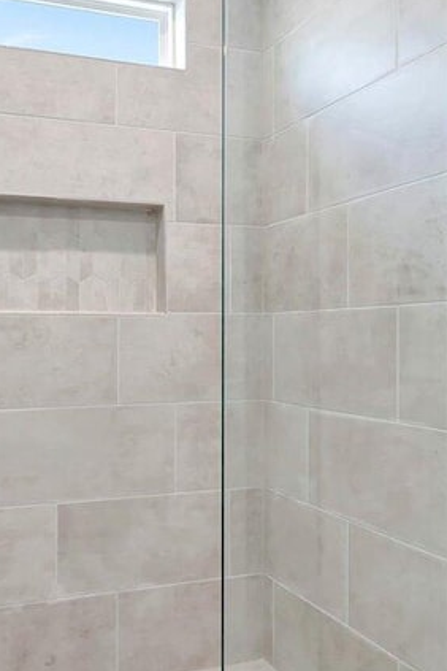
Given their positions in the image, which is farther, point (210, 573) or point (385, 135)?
point (210, 573)

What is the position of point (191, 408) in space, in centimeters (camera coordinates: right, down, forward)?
(-11, 24, 231)

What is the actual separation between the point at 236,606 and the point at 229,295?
0.50 meters

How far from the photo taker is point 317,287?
1.27 meters

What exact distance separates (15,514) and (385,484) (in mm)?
1188

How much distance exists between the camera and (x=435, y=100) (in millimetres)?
1412

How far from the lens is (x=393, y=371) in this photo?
1.36 metres

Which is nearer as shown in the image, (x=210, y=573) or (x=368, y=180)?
(x=368, y=180)

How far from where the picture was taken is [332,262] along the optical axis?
1.29 meters

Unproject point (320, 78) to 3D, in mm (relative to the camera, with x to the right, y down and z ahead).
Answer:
(162, -443, 1274)

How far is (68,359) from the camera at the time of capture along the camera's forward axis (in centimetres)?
215

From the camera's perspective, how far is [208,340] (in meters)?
2.33

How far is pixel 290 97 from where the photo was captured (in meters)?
1.23

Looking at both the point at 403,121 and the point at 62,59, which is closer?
the point at 403,121

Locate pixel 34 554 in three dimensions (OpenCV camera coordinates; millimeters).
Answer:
(-570, 657, 2077)

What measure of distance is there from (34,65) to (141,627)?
1755 mm

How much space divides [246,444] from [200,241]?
1256 mm

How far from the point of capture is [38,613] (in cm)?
207

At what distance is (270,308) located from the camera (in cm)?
120

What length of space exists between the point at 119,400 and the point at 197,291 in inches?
17.1

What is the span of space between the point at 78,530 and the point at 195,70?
1.51 m
